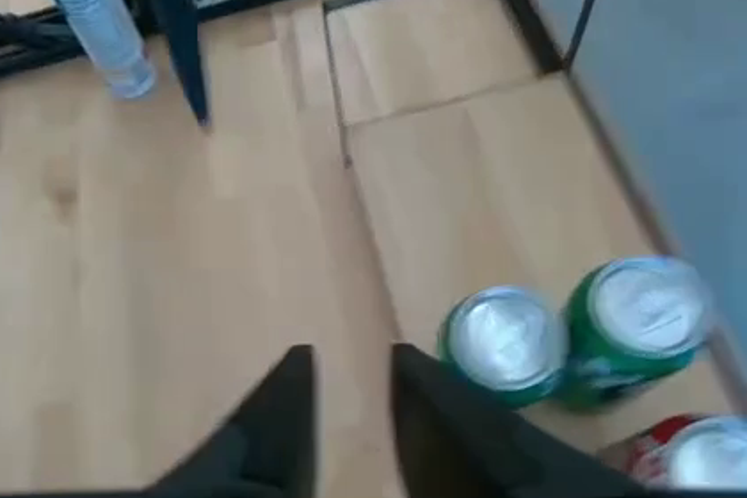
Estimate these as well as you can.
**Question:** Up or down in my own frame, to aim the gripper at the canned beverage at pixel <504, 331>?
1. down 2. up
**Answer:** 1.

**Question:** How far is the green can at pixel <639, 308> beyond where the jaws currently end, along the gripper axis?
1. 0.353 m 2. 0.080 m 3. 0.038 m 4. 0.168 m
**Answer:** 4.

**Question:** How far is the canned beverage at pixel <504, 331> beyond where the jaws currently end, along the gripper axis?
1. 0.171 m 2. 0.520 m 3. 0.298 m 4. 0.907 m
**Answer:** 1.

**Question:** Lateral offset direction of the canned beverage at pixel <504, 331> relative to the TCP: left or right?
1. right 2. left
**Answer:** 1.

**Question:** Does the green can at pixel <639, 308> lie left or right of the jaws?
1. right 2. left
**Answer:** 1.

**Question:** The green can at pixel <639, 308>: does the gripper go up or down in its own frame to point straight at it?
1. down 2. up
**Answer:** 1.

